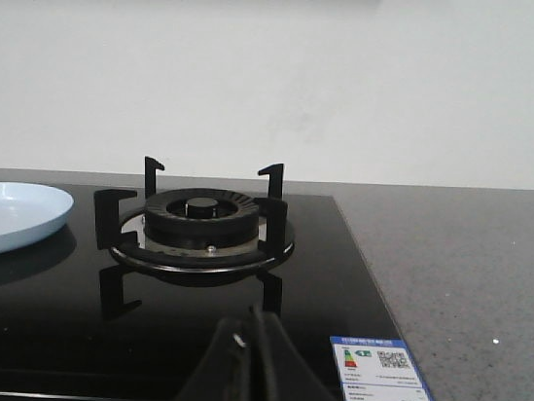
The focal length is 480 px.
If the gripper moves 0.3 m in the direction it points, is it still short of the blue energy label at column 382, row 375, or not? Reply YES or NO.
NO
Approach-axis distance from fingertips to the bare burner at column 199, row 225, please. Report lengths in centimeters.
28.4 cm
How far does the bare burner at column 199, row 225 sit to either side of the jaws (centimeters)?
left 4.0 cm
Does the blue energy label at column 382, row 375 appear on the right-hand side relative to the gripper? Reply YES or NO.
YES
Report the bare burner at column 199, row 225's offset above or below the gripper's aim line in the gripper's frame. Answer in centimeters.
down 7.5 cm
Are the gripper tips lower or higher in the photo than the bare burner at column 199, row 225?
lower
